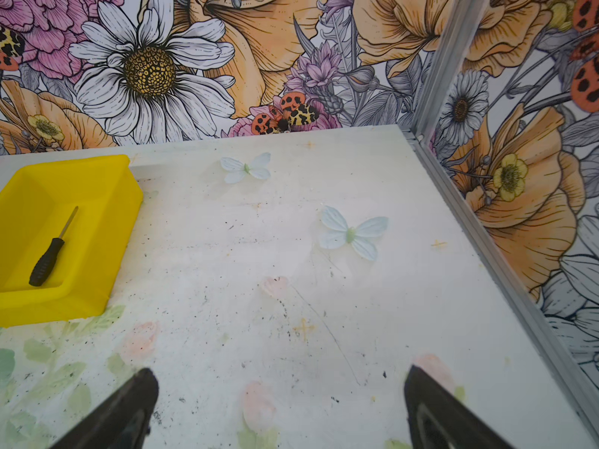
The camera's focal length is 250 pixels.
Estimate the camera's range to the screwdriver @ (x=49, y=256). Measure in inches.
13.3 in
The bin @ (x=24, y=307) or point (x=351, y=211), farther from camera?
point (x=351, y=211)
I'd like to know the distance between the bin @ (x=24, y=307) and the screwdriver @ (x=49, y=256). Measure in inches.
5.1 in
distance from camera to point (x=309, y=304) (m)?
0.322 m
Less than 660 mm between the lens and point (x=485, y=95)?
yes
